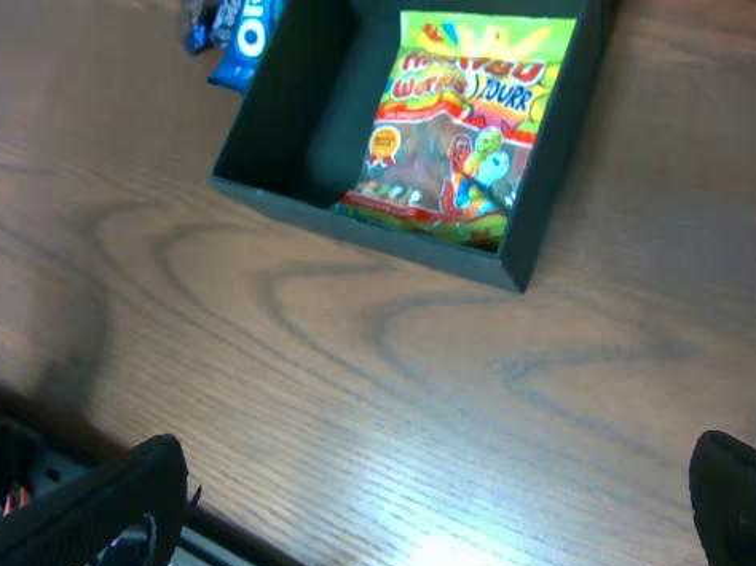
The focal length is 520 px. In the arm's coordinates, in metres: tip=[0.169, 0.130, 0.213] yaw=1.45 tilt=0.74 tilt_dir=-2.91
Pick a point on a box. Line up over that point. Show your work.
Box: pixel (292, 157)
Where the gripper would land: (547, 438)
Offset right in the image ≈ -0.175 m
Offset up in the image ≈ 0.199 m
Image right, in the arm's axes = (cos(yaw), sin(yaw)) = (cos(1.45), sin(1.45)) = (0.121, 0.993)
Image up, in the arm's axes = (-sin(yaw), cos(yaw)) = (-0.993, 0.121)
Move = offset right × image right + offset up × image up = -0.175 × (0.121, 0.993) + 0.199 × (-0.993, 0.121) = (-0.219, -0.150) m
Target = tip + move = (0.169, 0.130) + (-0.219, -0.150) = (-0.050, -0.020) m
Length of the move = √((-0.219)² + (-0.150)²) = 0.265 m
Already lined up (within 0.02 m)? 0.265 ≥ 0.02, so no
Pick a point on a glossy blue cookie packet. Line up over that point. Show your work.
Glossy blue cookie packet: pixel (235, 61)
Where the gripper would land: (547, 438)
Offset right in the image ≈ -0.219 m
Offset up in the image ≈ 0.277 m
Image right, in the arm's axes = (cos(yaw), sin(yaw)) = (cos(1.45), sin(1.45)) = (0.121, 0.993)
Image up, in the arm's axes = (-sin(yaw), cos(yaw)) = (-0.993, 0.121)
Move = offset right × image right + offset up × image up = -0.219 × (0.121, 0.993) + 0.277 × (-0.993, 0.121) = (-0.302, -0.184) m
Target = tip + move = (0.169, 0.130) + (-0.302, -0.184) = (-0.133, -0.054) m
Length of the move = √((-0.302)² + (-0.184)²) = 0.354 m
Already lined up (within 0.02 m)? 0.354 ≥ 0.02, so no
